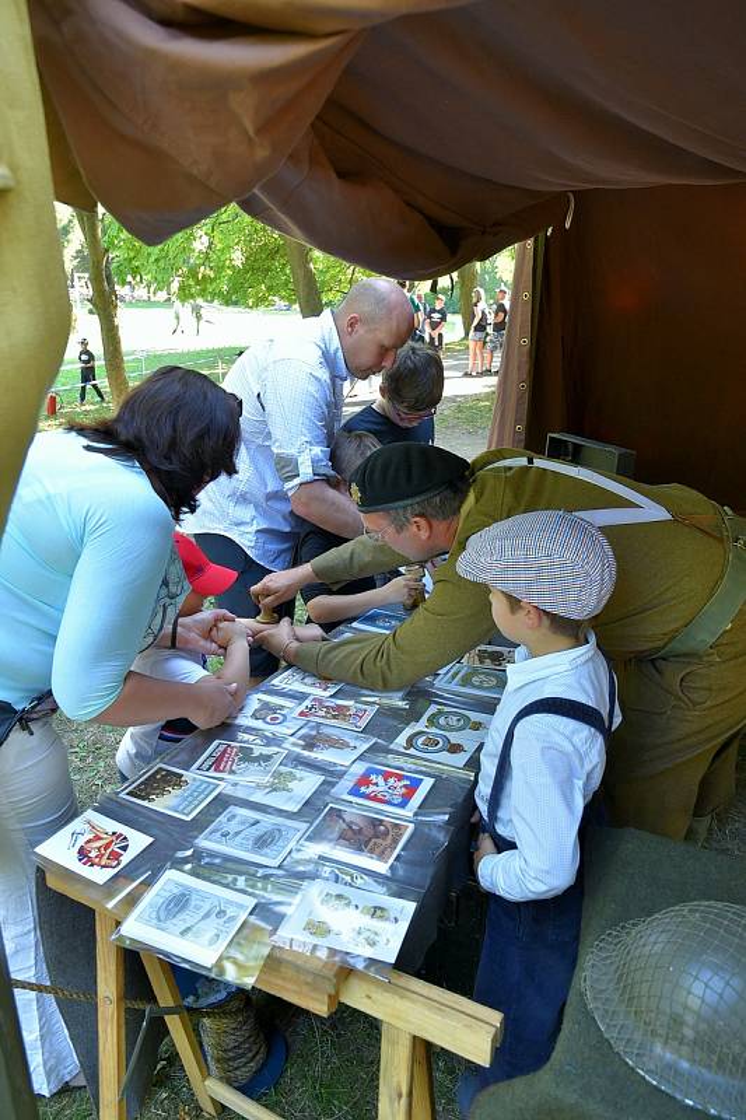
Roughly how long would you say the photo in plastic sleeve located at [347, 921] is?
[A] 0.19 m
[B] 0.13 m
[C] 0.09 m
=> A
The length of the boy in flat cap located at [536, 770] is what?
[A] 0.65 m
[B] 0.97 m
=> B
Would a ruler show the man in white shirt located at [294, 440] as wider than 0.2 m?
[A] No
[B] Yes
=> B
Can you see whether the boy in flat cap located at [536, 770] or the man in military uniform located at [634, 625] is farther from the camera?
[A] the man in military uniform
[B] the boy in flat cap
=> A
